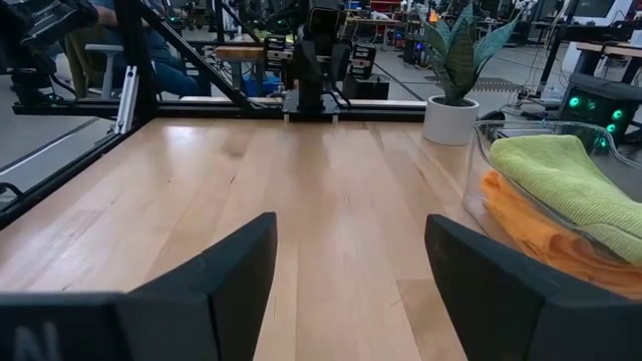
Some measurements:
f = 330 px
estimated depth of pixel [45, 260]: 32.0cm
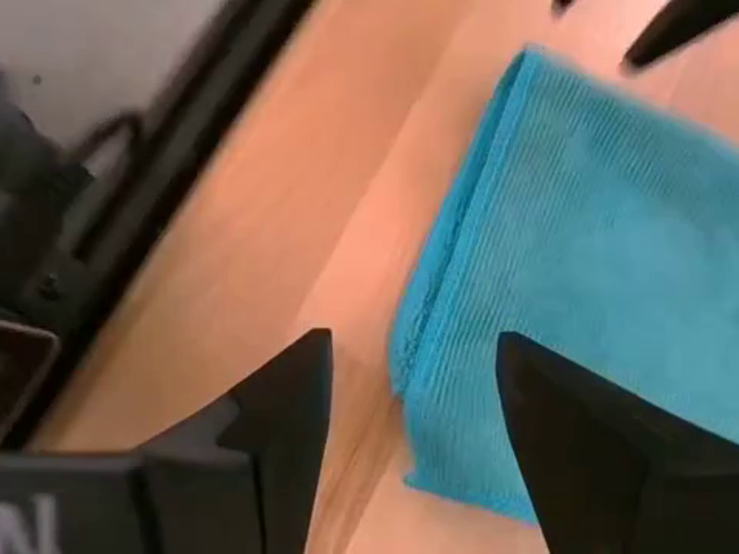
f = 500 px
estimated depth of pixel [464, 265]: 16.3cm
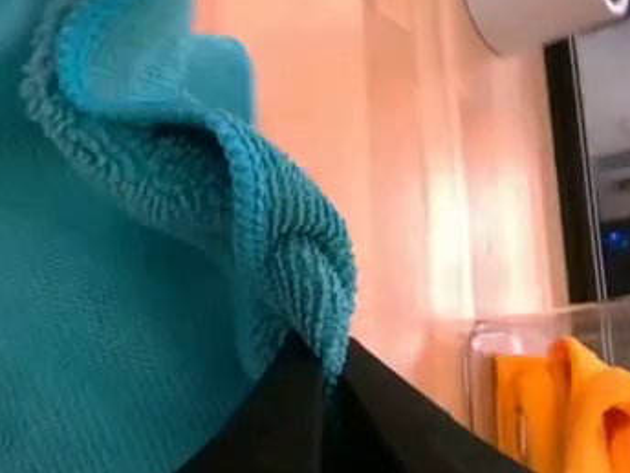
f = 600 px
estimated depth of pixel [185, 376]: 11.9cm
